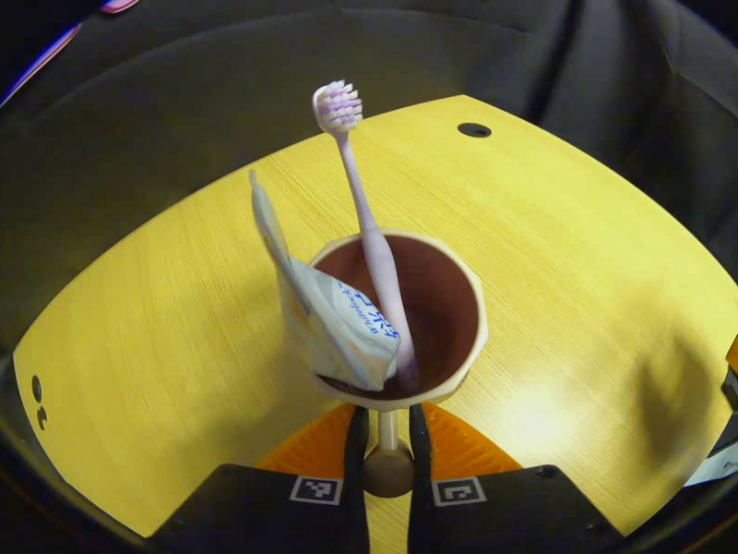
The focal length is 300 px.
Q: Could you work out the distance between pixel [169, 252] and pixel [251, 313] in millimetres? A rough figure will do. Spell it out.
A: one hundred thirty-five millimetres
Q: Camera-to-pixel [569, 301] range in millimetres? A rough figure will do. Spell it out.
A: one hundred ninety-nine millimetres
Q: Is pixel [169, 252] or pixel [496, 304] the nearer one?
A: pixel [496, 304]
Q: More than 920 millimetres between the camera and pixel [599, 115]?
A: nope
